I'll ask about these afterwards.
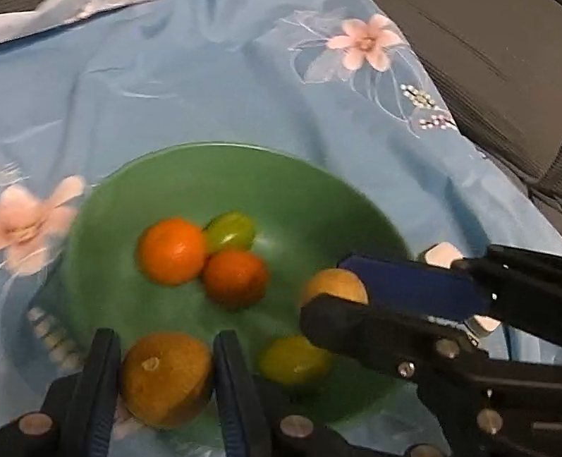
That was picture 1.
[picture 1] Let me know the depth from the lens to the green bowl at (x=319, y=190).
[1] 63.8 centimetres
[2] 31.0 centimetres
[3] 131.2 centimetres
2
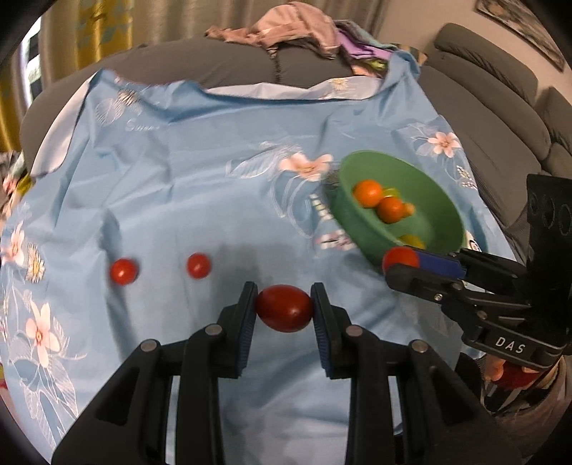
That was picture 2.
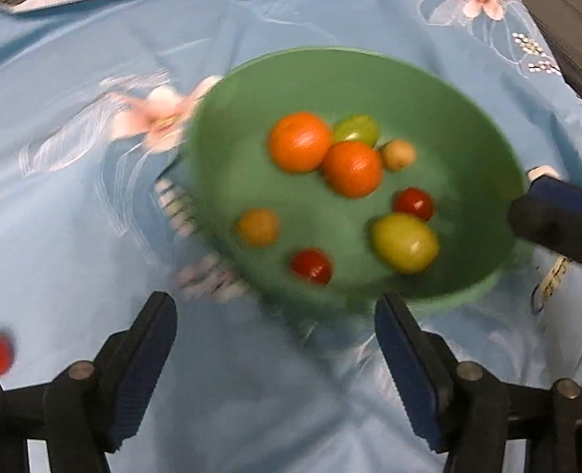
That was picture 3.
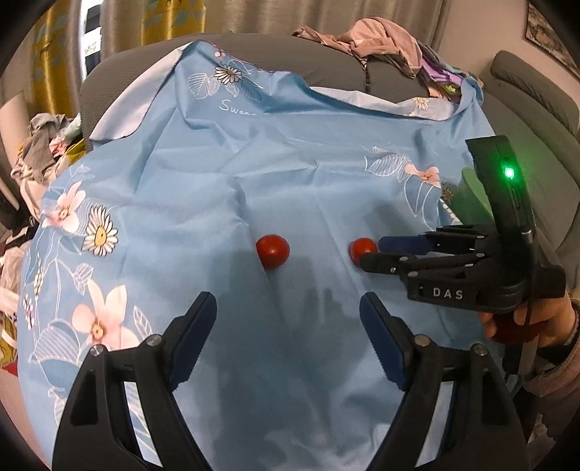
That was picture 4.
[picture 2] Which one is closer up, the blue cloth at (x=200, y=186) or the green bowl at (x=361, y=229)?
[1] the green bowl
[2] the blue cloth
1
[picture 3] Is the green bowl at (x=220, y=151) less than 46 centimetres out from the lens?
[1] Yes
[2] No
1
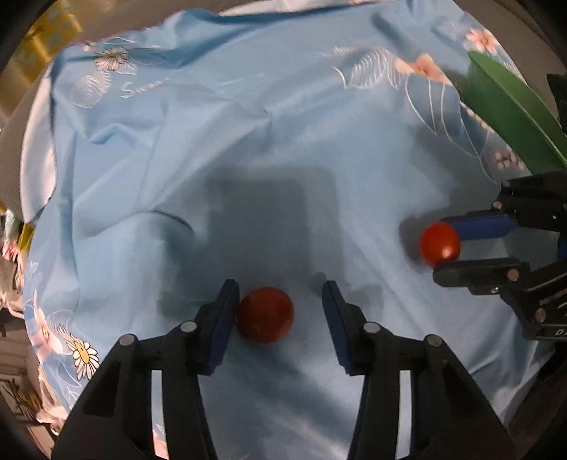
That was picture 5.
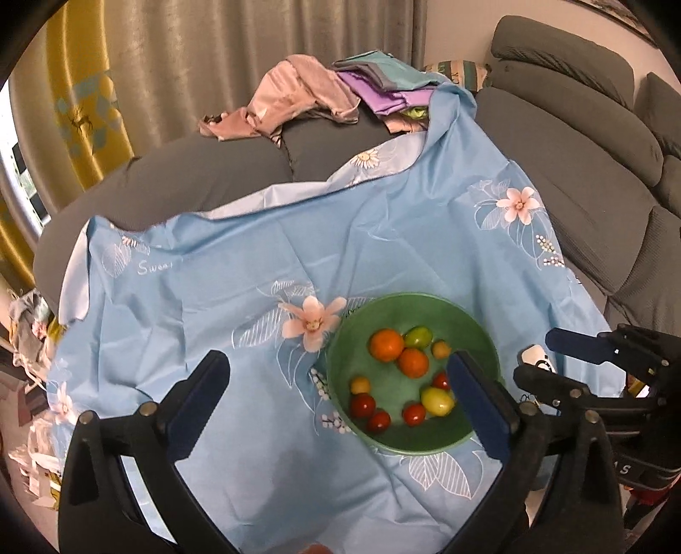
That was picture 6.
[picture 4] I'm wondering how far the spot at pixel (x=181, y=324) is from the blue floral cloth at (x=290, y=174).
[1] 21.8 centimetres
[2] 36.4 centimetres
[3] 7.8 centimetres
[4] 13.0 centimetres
1
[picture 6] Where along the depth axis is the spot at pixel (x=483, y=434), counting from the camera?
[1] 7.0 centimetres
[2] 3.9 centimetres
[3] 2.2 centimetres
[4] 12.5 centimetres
1
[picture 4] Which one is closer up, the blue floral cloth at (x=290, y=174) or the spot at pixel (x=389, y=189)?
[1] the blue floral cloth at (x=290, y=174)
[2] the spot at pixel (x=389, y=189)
1
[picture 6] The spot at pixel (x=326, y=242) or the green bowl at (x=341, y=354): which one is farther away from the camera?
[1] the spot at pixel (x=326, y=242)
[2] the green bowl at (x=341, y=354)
1
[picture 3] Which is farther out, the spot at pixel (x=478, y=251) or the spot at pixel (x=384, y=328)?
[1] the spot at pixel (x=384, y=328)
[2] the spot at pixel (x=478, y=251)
2
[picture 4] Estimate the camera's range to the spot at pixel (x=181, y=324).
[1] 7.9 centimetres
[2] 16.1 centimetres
1
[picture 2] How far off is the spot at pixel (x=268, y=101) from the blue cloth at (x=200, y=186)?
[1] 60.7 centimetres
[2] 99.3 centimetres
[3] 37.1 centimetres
3
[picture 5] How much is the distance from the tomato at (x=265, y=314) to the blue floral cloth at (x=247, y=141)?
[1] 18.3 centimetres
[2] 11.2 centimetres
2
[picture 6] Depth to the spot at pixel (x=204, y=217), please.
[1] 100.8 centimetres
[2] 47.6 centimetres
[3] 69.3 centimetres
2
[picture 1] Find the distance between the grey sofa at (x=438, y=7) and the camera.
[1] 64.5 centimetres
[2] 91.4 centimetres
1
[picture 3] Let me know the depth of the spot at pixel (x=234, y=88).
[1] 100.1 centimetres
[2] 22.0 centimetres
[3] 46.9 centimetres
2
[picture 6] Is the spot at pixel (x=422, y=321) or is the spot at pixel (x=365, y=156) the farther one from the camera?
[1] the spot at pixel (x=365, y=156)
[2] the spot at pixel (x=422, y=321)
1
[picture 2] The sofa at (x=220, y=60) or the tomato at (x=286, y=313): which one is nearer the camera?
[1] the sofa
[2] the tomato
2
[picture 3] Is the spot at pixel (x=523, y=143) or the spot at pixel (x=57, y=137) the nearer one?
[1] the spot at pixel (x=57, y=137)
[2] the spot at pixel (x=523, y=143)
1
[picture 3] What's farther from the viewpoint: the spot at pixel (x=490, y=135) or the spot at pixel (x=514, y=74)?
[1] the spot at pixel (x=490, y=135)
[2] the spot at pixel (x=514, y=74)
2
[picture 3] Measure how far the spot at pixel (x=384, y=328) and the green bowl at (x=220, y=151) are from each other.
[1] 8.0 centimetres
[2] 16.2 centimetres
2
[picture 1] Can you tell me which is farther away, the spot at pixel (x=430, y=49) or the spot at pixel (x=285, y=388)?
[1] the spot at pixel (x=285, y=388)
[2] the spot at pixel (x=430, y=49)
2
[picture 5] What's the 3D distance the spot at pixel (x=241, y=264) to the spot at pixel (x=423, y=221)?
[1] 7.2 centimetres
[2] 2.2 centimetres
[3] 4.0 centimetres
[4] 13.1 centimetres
4
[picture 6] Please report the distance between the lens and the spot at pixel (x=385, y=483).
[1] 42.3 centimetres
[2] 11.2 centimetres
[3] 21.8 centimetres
3
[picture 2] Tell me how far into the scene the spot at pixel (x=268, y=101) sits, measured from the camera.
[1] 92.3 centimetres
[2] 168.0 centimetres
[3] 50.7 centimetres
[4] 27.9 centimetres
3
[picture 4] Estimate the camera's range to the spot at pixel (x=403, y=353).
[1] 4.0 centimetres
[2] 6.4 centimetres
2
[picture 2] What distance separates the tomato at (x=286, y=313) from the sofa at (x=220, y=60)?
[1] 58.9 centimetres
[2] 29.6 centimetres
1
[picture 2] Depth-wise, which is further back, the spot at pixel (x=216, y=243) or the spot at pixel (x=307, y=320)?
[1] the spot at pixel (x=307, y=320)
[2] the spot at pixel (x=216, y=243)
2
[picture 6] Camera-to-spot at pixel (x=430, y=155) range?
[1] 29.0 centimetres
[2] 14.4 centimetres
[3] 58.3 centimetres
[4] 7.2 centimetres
3
